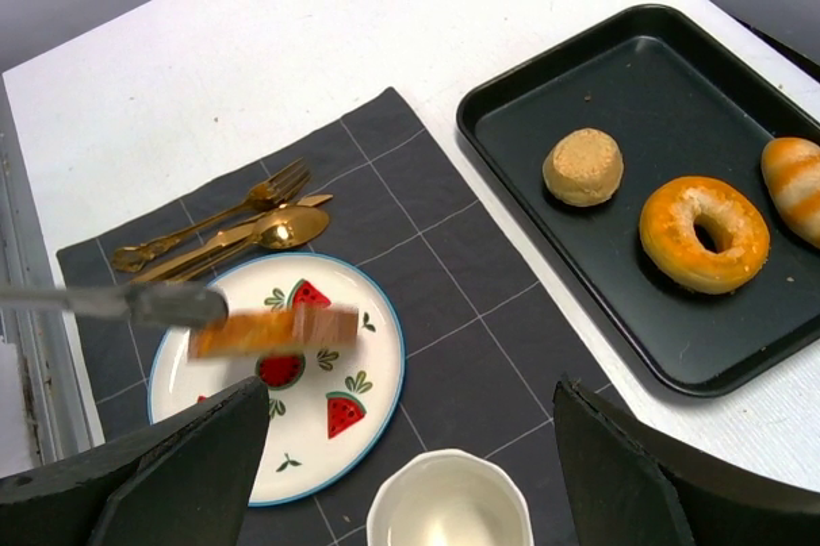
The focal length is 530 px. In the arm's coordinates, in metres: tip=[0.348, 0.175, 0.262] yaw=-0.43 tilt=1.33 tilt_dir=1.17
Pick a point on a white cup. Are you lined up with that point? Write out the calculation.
White cup: at (449, 527)
Going straight down, the gripper lands at: (453, 481)
Gap right in the image ≈ -0.004 m
Gap up in the image ≈ -0.020 m
Image right, in the arm's axes = (cos(yaw), sin(yaw)) = (cos(-0.43), sin(-0.43)) = (0.909, -0.417)
Image up, in the arm's axes = (-sin(yaw), cos(yaw)) = (0.417, 0.909)
Move = gap right · image right + gap up · image up = -0.004 · (0.909, -0.417) + (-0.020) · (0.417, 0.909) = (-0.012, -0.017) m
Target = tip + move = (0.348, 0.175) + (-0.012, -0.017) = (0.336, 0.158) m
Distance to move = √((-0.012)² + (-0.017)²) = 0.021 m
Lined up (within 0.02 m)? 0.021 ≥ 0.02, so no
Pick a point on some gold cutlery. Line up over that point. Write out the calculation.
Gold cutlery: at (280, 188)
Going straight down, the gripper lands at: (453, 481)
Gap right in the image ≈ -0.163 m
Gap up in the image ≈ 0.281 m
Image right, in the arm's axes = (cos(yaw), sin(yaw)) = (cos(-0.43), sin(-0.43)) = (0.909, -0.417)
Image up, in the arm's axes = (-sin(yaw), cos(yaw)) = (0.417, 0.909)
Move = gap right · image right + gap up · image up = -0.163 · (0.909, -0.417) + 0.281 · (0.417, 0.909) = (-0.031, 0.323) m
Target = tip + move = (0.348, 0.175) + (-0.031, 0.323) = (0.317, 0.498) m
Distance to move = √((-0.031)² + 0.323²) = 0.324 m
Lined up to begin with (within 0.02 m)? 0.324 ≥ 0.02, so no
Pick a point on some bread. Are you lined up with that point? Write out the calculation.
Bread: at (819, 196)
Going straight down, the gripper lands at: (453, 481)
Gap right in the image ≈ 0.270 m
Gap up in the image ≈ 0.210 m
Image right, in the arm's axes = (cos(yaw), sin(yaw)) = (cos(-0.43), sin(-0.43)) = (0.909, -0.417)
Image up, in the arm's axes = (-sin(yaw), cos(yaw)) = (0.417, 0.909)
Move = gap right · image right + gap up · image up = 0.270 · (0.909, -0.417) + 0.210 · (0.417, 0.909) = (0.333, 0.078) m
Target = tip + move = (0.348, 0.175) + (0.333, 0.078) = (0.681, 0.253) m
Distance to move = √(0.333² + 0.078²) = 0.342 m
Lined up (within 0.02 m)? 0.342 ≥ 0.02, so no
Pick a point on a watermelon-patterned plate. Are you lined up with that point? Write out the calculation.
Watermelon-patterned plate: at (334, 398)
Going straight down, the gripper lands at: (453, 481)
Gap right in the image ≈ -0.098 m
Gap up in the image ≈ 0.080 m
Image right, in the arm's axes = (cos(yaw), sin(yaw)) = (cos(-0.43), sin(-0.43)) = (0.909, -0.417)
Image up, in the arm's axes = (-sin(yaw), cos(yaw)) = (0.417, 0.909)
Move = gap right · image right + gap up · image up = -0.098 · (0.909, -0.417) + 0.080 · (0.417, 0.909) = (-0.056, 0.114) m
Target = tip + move = (0.348, 0.175) + (-0.056, 0.114) = (0.292, 0.289) m
Distance to move = √((-0.056)² + 0.114²) = 0.127 m
Lined up (within 0.02 m)? 0.127 ≥ 0.02, so no
